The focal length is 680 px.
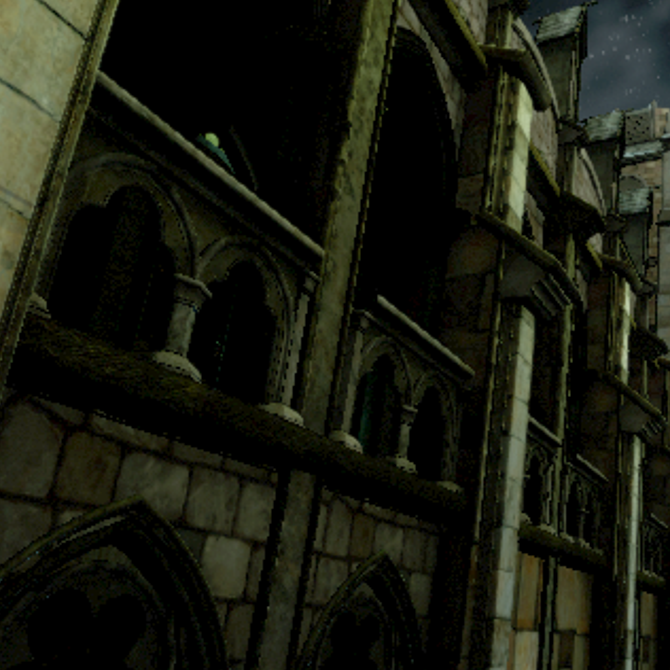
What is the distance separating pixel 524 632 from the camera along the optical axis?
8650 mm

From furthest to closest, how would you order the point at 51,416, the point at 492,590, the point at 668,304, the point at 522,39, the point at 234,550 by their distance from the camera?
the point at 668,304
the point at 522,39
the point at 492,590
the point at 234,550
the point at 51,416

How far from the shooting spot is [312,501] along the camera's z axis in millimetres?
4981

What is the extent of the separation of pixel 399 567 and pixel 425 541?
1.74ft

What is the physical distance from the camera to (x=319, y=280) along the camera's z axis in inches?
198

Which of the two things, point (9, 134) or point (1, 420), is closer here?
point (9, 134)

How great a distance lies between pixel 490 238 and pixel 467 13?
10711 mm

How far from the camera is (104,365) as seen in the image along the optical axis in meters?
3.35

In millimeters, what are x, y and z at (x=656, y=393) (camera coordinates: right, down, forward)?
(8173, 1553, 17830)

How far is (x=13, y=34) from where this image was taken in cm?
268

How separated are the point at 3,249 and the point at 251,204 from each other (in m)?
1.99

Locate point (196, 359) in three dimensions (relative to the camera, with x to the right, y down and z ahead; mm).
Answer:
(-6370, 1188, 30486)

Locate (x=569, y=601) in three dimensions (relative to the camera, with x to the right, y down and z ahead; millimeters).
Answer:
(3515, 4050, 10296)

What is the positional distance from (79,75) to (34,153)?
0.60 m

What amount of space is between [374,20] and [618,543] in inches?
371

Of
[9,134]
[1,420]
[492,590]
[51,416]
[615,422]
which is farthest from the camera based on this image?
[615,422]

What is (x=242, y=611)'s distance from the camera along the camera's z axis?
4.32 meters

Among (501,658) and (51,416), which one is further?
(501,658)

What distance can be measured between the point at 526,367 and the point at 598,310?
630 centimetres

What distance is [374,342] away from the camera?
5.78m

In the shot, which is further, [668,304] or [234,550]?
[668,304]

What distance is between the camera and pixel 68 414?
132 inches

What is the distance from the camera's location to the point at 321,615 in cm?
501
